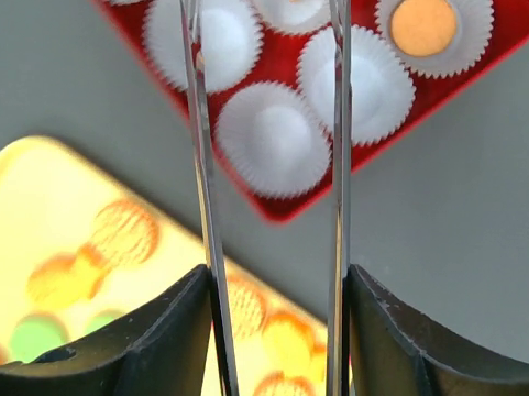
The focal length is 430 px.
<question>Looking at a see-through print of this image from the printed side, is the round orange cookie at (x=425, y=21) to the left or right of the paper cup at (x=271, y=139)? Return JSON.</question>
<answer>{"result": "right"}</answer>
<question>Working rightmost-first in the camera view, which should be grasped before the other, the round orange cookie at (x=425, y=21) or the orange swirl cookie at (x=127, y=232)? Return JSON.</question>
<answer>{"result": "the round orange cookie"}</answer>
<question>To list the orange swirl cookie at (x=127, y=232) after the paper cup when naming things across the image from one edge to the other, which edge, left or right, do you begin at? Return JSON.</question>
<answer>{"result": "right"}</answer>
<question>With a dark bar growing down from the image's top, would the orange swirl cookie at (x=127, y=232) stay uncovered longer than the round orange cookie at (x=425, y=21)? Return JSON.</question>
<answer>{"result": "yes"}</answer>
